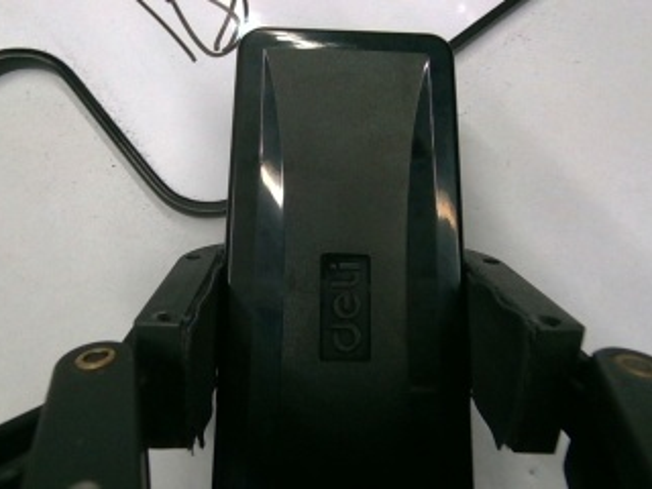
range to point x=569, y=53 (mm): 145
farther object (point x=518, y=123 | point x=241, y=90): point x=518, y=123
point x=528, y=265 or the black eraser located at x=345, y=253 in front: black eraser located at x=345, y=253
